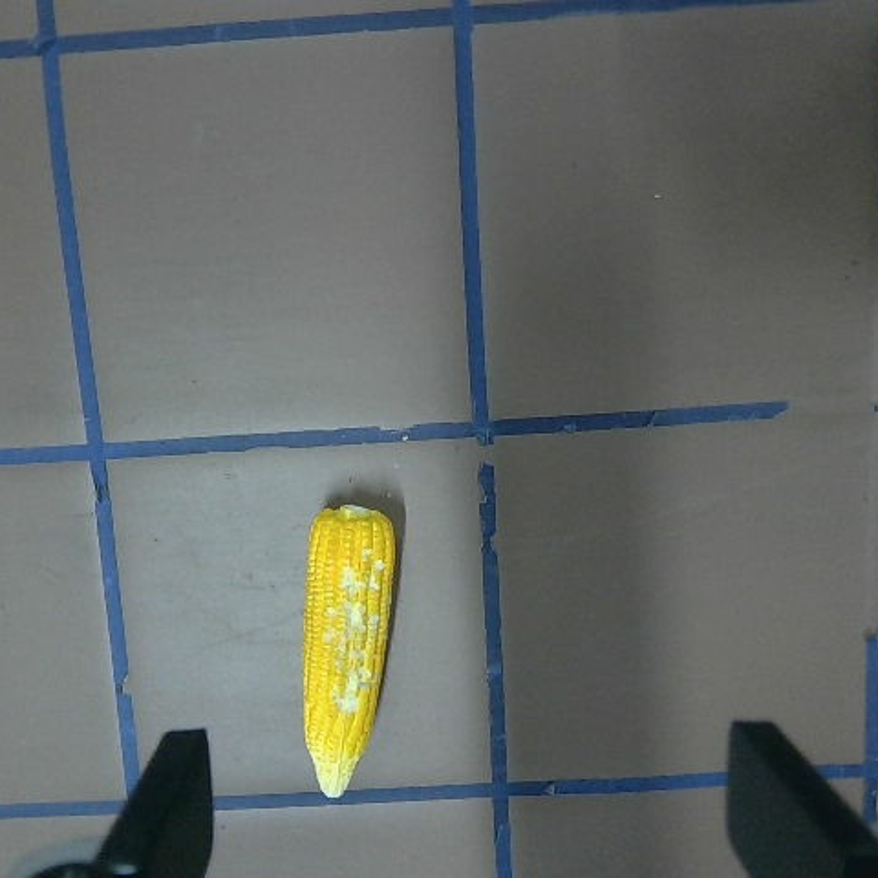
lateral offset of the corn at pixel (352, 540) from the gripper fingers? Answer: Left by 38 mm
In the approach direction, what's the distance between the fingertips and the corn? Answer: 324 mm
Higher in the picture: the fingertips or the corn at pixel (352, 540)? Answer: The corn at pixel (352, 540)
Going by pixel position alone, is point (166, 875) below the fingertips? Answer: Yes
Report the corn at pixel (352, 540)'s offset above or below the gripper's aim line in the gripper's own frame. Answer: Down by 34 mm
